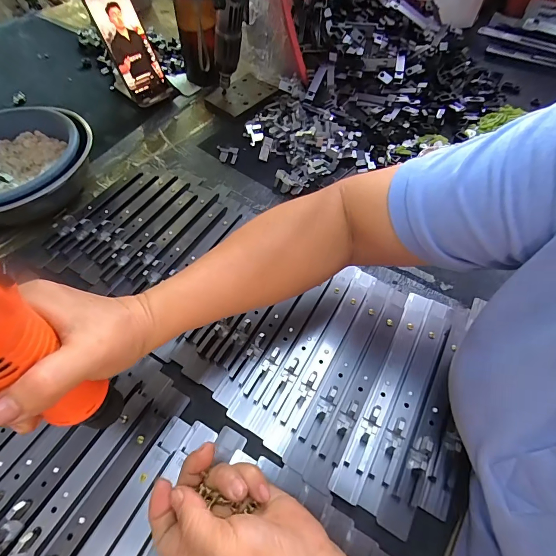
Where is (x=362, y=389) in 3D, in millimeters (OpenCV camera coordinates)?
(78, 104, 322)

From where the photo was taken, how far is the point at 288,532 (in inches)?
8.57

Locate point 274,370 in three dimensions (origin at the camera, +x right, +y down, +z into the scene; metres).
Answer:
(-0.004, 0.091, 0.339)

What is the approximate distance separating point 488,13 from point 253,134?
687mm

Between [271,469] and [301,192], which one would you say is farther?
[301,192]

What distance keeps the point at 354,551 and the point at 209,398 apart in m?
0.171

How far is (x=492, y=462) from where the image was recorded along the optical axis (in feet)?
0.754

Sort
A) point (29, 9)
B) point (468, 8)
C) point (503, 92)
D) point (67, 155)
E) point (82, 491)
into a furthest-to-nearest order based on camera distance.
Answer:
point (29, 9)
point (468, 8)
point (503, 92)
point (67, 155)
point (82, 491)

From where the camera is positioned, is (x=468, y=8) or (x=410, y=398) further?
(x=468, y=8)

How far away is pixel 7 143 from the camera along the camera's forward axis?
20.12 inches

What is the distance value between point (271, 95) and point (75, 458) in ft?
1.951

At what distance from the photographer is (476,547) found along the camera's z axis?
0.935ft

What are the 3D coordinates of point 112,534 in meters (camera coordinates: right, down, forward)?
(-0.130, 0.200, 0.271)

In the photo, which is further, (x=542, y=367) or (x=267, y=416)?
(x=267, y=416)

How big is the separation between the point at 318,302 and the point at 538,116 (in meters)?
0.245

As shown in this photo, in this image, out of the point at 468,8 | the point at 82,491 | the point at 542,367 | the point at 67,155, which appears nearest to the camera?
the point at 542,367

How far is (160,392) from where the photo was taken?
34.0 cm

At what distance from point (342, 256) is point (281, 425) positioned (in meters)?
0.166

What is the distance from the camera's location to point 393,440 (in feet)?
0.987

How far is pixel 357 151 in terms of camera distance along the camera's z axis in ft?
1.696

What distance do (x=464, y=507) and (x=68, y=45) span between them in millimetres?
1034

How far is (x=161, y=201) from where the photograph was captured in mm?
472

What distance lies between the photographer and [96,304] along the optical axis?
0.204 meters
